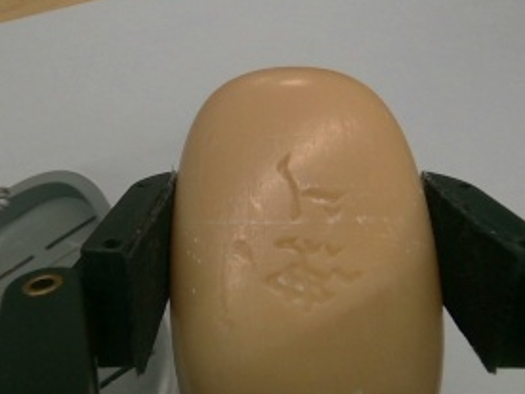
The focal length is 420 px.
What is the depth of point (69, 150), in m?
0.261
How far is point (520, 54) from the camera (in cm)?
34.6
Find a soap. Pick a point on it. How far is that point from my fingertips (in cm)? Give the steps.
Where the fingertips would meet: pixel (289, 205), depth: about 11.4 cm
Soap: pixel (306, 306), depth: about 7.2 cm
Forward = object depth - fingertip depth = 7.2 - 11.4 = -4.2 cm
Right of the fingertips: about -0.1 cm
Down from the fingertips: about 1.5 cm
Distance = sqrt(forward^2 + right^2 + down^2) = sqrt((-4.2)^2 + (-0.1)^2 + 1.5^2) = 4.5 cm
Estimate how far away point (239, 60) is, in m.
0.321
